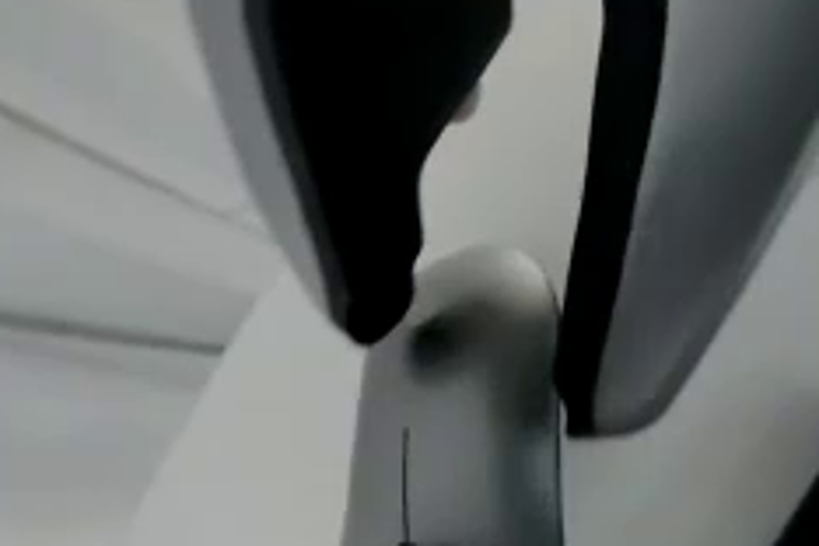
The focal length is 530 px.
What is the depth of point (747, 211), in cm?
6.7
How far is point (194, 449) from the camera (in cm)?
18.9
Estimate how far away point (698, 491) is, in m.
0.124
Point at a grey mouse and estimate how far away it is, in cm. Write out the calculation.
Position in the image: (470, 439)
Edge pixels: (351, 472), (558, 472)
Size in the image = 558 - 351 = 207 px
Physical size: about 4.5 cm
Depth = focal length * physical size / size in the image = 530 * 4.5 / 207 = 11.5 cm
